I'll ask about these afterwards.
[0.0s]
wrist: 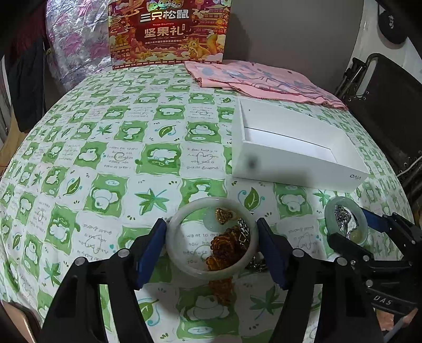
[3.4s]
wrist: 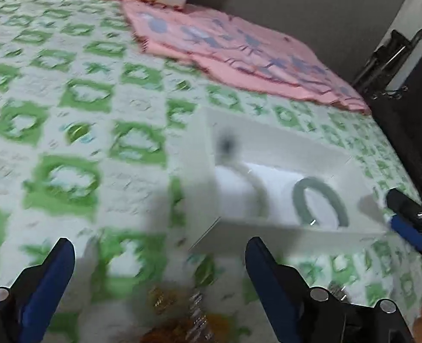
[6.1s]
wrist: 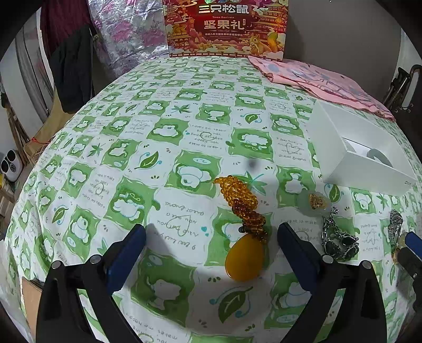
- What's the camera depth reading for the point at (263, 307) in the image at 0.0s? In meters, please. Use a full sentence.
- The camera sees the point at (263, 307) in the image at 0.0s at a depth of 0.090m.
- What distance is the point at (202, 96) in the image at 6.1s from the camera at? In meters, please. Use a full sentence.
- The distance between the lens and the point at (202, 96) in the image at 6.1s is 0.225m.
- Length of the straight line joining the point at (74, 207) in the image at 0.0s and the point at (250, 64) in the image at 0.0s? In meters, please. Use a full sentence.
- Measured point to point, the point at (74, 207) in the image at 0.0s and the point at (250, 64) in the image at 0.0s are 0.689m apart.
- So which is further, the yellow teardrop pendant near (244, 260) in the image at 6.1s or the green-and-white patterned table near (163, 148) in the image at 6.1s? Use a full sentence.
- Comparing the green-and-white patterned table near (163, 148) in the image at 6.1s and the yellow teardrop pendant near (244, 260) in the image at 6.1s, the more distant object is the green-and-white patterned table.
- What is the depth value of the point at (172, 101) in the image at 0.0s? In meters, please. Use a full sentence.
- The image puts the point at (172, 101) in the image at 0.0s at a depth of 0.238m.
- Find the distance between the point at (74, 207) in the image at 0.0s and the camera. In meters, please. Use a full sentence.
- Judging by eye, the point at (74, 207) in the image at 0.0s is 0.114m from the camera.
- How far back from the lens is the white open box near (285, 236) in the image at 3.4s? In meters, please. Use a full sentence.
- Seen from the camera, the white open box near (285, 236) in the image at 3.4s lies at a depth of 0.152m.
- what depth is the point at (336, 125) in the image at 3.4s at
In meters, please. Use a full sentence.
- The distance between the lens and the point at (336, 125) in the image at 3.4s is 0.405m.
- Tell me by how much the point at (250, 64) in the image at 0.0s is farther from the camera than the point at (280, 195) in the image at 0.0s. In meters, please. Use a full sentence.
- The additional distance from the camera to the point at (250, 64) in the image at 0.0s, beyond the point at (280, 195) in the image at 0.0s, is 0.357m.
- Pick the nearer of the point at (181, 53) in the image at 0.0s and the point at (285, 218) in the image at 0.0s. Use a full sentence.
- Comparing the point at (181, 53) in the image at 0.0s and the point at (285, 218) in the image at 0.0s, the smaller distance from the camera belongs to the point at (285, 218) in the image at 0.0s.
